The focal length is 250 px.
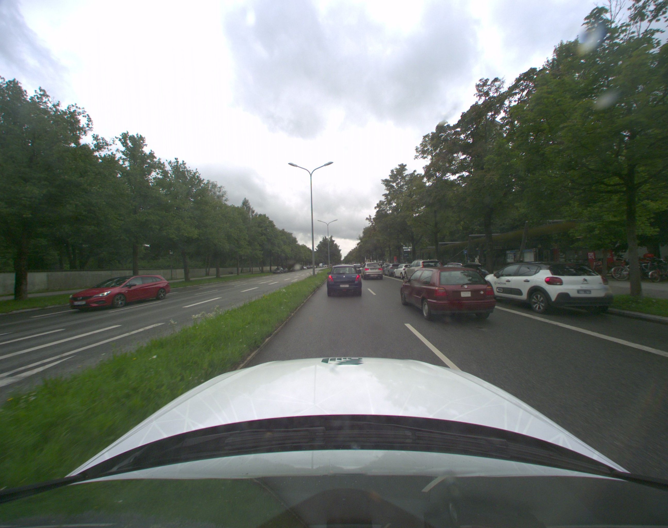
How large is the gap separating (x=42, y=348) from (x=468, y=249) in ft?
110

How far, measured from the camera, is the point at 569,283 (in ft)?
22.0

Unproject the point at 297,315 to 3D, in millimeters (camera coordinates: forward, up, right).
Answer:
(7571, -1592, -1266)

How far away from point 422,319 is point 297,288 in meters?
6.65

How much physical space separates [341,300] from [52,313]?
13.1m

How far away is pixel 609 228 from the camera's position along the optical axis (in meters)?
14.5

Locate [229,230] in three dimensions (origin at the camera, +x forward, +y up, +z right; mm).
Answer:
(34332, 4376, -14987)

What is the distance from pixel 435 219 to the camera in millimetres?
21253

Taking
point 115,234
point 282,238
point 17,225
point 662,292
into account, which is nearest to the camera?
point 662,292

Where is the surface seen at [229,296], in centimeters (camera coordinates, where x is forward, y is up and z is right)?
(1370, -184, -597)

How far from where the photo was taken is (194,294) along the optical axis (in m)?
16.2

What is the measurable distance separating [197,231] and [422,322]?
1015 inches

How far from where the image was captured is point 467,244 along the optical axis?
35301 millimetres

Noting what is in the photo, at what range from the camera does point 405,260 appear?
6714cm

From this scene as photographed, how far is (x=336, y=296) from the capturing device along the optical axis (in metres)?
11.6

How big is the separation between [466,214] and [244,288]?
15967 millimetres

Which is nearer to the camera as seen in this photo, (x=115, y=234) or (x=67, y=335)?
(x=67, y=335)

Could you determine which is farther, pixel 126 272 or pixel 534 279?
pixel 126 272

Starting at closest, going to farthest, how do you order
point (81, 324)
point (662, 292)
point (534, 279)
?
1. point (534, 279)
2. point (81, 324)
3. point (662, 292)

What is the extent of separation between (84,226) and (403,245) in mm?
34699

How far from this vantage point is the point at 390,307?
8.66m

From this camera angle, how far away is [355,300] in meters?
10.3

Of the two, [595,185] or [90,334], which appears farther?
[595,185]
